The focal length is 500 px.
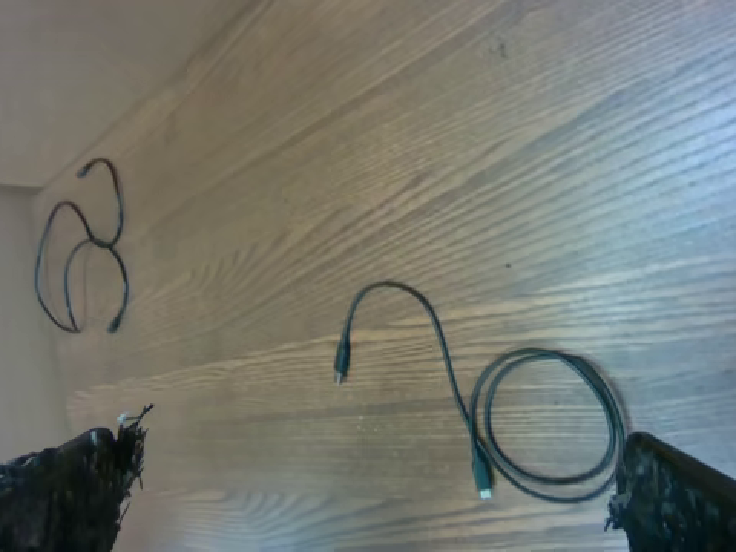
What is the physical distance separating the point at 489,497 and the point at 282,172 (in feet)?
1.22

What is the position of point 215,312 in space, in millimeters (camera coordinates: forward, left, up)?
(621, 189, -45)

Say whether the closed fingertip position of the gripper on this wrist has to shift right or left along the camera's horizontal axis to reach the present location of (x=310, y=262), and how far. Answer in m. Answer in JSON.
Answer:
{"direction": "left", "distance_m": 0.061}

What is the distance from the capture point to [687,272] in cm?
31.3

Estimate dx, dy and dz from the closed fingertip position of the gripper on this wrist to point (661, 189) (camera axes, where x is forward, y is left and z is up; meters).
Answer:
(0.224, -0.190, 0.091)

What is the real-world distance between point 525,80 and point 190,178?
434 mm

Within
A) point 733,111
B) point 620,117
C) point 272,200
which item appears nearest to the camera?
point 733,111

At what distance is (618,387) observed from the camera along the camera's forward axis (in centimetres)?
34.3

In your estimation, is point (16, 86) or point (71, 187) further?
point (71, 187)

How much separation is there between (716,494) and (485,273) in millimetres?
335

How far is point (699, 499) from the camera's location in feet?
0.23

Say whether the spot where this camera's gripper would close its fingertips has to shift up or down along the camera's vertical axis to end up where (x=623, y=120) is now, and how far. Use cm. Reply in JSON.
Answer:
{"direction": "up", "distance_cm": 13.9}

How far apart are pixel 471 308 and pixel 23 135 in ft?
2.33

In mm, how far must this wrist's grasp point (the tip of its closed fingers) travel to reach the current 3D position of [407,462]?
391

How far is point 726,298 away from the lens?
11.88 inches

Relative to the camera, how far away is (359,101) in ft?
1.52

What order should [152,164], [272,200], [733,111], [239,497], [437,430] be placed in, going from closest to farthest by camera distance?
1. [733,111]
2. [437,430]
3. [272,200]
4. [239,497]
5. [152,164]

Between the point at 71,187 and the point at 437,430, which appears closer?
the point at 437,430

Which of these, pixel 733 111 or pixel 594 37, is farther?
pixel 594 37

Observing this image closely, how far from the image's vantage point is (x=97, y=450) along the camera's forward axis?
3.33 inches

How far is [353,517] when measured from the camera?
504mm

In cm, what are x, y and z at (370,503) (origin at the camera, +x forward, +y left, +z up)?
(48.8, -0.2, -22.4)

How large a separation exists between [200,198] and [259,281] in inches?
5.82

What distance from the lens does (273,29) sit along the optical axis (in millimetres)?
529

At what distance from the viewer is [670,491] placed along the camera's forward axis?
79 mm

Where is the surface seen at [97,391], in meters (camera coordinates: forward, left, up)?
(0.836, 0.451, -0.193)

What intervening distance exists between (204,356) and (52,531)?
1.949ft
